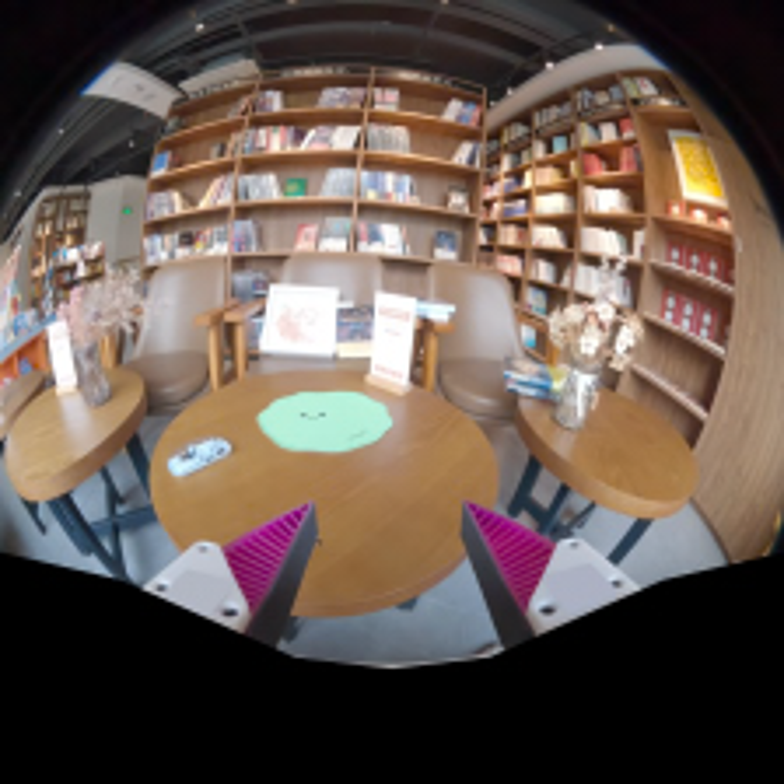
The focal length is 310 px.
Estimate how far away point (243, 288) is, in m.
1.901
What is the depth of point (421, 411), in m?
0.635
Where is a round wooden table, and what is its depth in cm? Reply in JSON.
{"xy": [369, 498], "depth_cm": 39.6}
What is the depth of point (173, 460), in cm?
37.7
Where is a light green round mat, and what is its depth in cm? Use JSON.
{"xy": [323, 421], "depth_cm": 55.5}
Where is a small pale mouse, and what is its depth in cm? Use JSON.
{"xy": [197, 456], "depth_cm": 39.1}
